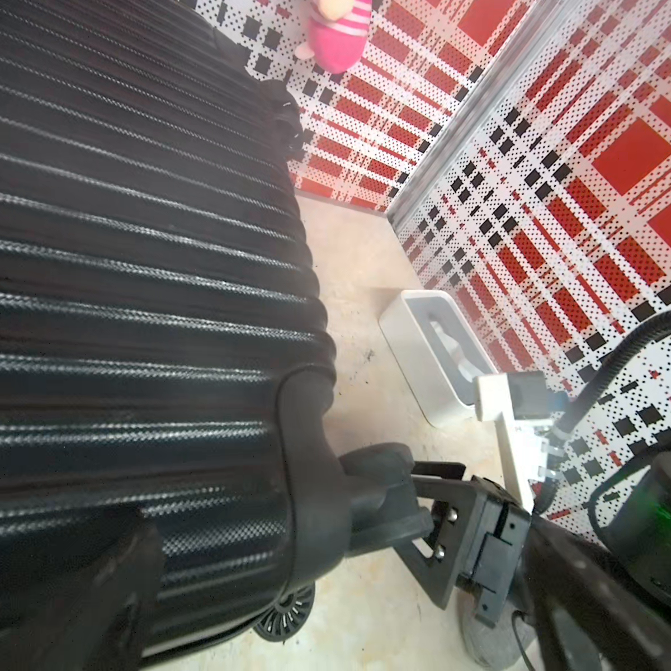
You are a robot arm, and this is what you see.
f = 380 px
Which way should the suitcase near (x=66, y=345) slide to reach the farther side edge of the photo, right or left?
right

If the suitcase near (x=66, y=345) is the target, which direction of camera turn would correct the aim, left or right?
left

